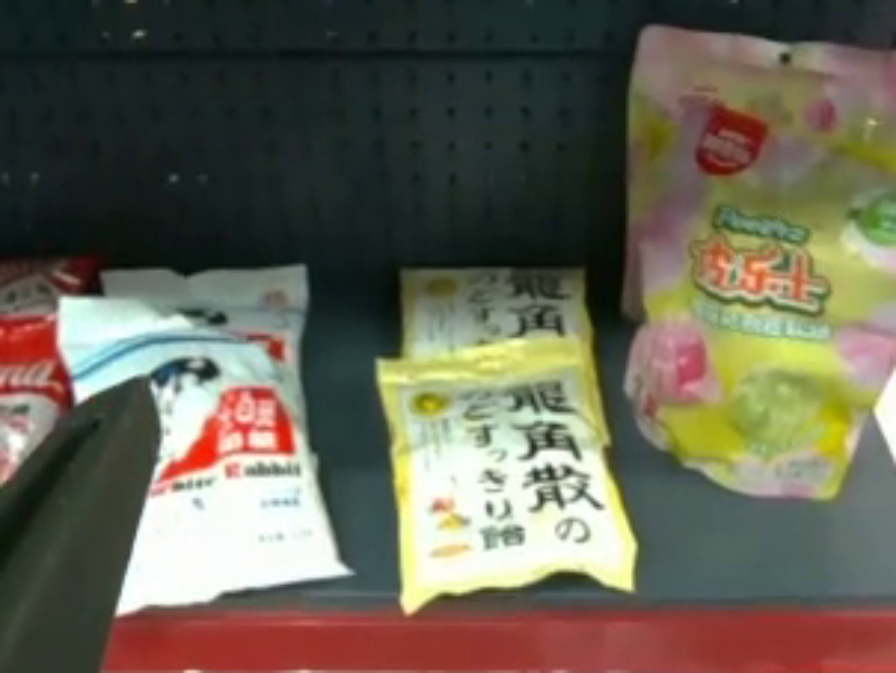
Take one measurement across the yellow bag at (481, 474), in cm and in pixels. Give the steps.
Actual size ~ 11.9 cm
Edges: (395, 484), (604, 462)
Size in pixels = sqrt((604 - 395)**2 + (484 - 462)**2) = 210 px
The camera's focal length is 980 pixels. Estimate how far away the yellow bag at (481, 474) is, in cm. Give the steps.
Depth = focal length * actual size / size in pixels = 980 * 11.9 / 210 = 55.5 cm
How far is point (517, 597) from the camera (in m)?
0.511
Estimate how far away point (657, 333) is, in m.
0.561
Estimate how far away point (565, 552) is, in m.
0.514
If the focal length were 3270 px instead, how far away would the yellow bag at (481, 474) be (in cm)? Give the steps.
Depth = focal length * actual size / size in pixels = 3270 * 11.9 / 210 = 185.3 cm
